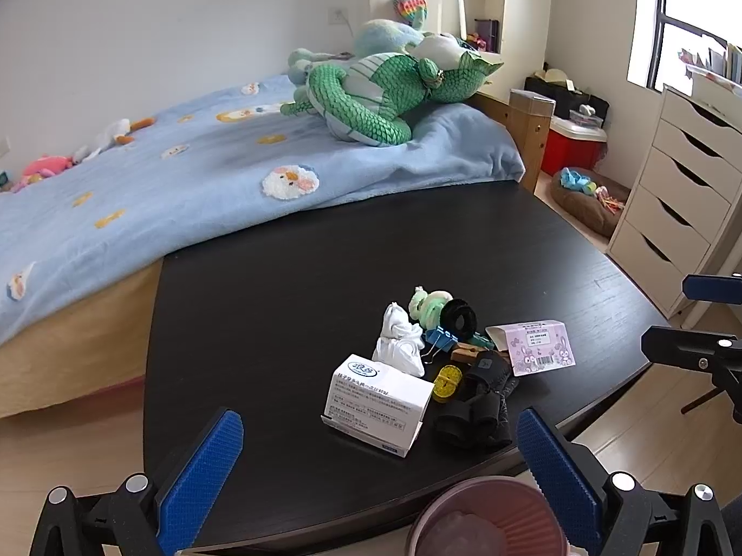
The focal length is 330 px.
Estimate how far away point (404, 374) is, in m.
0.23
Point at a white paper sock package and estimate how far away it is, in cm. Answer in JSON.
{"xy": [377, 403], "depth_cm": 21.2}
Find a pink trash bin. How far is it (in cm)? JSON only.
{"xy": [537, 548], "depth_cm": 35.6}
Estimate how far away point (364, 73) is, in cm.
45.8
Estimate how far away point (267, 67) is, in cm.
106.6
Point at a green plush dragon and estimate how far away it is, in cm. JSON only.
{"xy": [363, 100], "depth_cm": 47.8}
